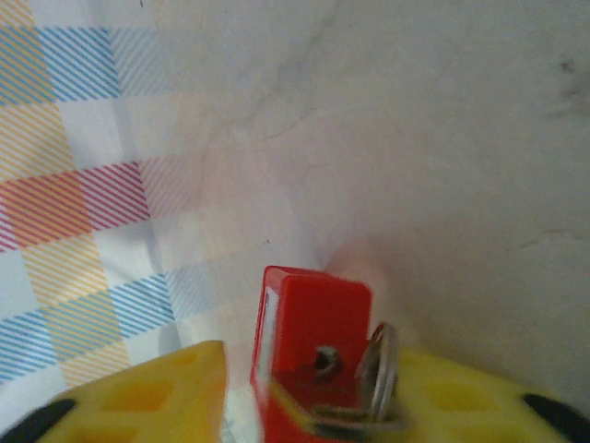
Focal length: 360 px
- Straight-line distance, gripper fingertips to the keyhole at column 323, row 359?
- ~1.3 centimeters.
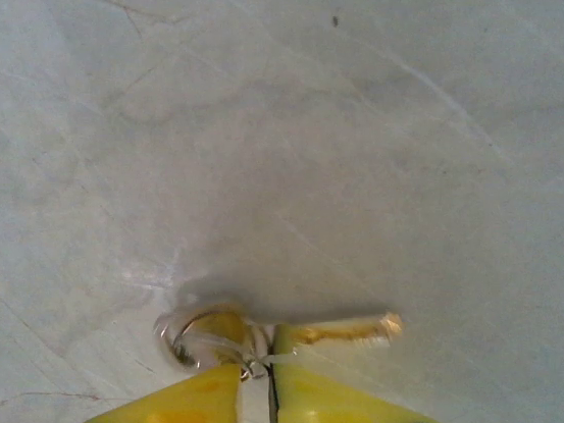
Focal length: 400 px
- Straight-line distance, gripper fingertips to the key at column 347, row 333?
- ~2.4 centimeters.
